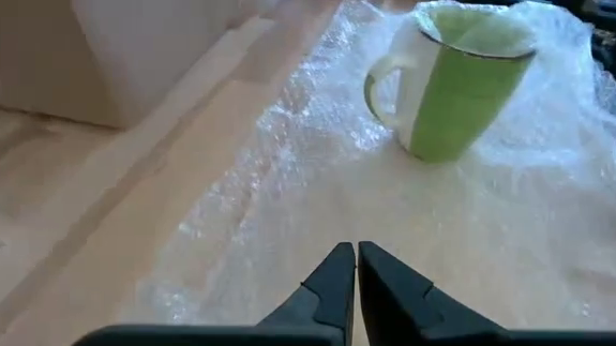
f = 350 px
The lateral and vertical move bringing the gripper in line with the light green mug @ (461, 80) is 3.6 inches right and 1.9 inches up.
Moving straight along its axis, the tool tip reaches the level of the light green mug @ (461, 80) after 6.2 inches.
